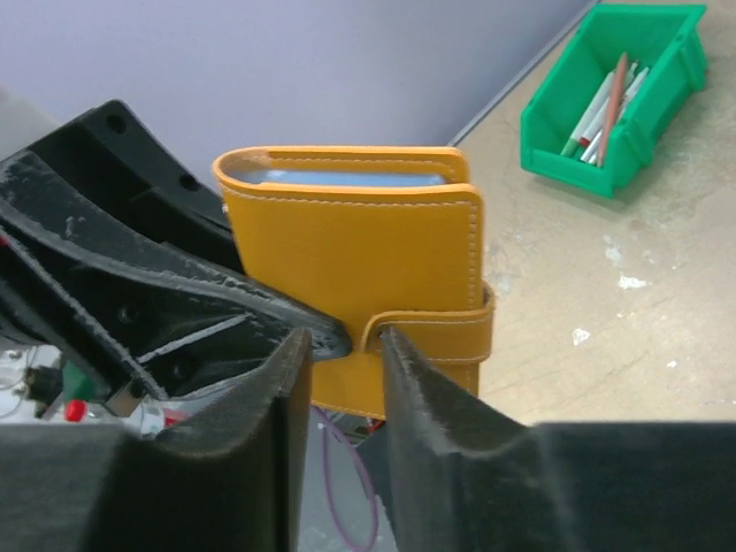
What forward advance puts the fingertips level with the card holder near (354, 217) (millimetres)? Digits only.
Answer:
13
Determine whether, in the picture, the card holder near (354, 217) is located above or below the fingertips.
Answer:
above
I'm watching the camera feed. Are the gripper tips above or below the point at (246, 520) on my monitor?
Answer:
above
